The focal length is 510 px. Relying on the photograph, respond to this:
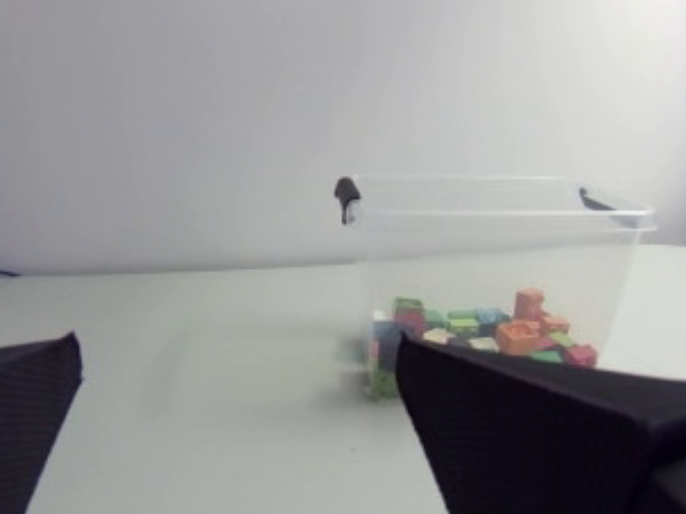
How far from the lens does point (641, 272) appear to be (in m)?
0.787

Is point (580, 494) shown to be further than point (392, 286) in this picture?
No

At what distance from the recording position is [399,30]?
2.477 feet

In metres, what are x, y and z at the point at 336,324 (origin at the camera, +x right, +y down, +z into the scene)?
(-0.007, 0.081, 0.611)

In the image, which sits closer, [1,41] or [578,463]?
[578,463]

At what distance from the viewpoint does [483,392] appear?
0.085 metres

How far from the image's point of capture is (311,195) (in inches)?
31.52

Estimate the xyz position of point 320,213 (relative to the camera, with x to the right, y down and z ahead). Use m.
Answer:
(-0.036, -0.068, 0.814)

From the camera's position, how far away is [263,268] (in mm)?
817

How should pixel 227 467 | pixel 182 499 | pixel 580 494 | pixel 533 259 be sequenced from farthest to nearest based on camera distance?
pixel 533 259, pixel 227 467, pixel 182 499, pixel 580 494

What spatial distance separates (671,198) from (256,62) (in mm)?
961

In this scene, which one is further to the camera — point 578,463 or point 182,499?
point 182,499

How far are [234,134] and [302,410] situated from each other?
459mm

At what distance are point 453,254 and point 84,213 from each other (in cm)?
58.5

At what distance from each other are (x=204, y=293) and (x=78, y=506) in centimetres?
42.5

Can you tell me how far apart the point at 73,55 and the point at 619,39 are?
1004mm

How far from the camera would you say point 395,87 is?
0.781 meters

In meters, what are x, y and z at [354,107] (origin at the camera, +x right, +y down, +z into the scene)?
(0.022, -0.230, 0.775)

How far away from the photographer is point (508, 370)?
0.267 ft

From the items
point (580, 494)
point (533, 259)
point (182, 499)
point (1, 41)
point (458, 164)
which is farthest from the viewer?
point (458, 164)

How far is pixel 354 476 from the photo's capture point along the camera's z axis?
35.6 centimetres

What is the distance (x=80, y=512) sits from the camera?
11.19 inches

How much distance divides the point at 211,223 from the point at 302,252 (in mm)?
153
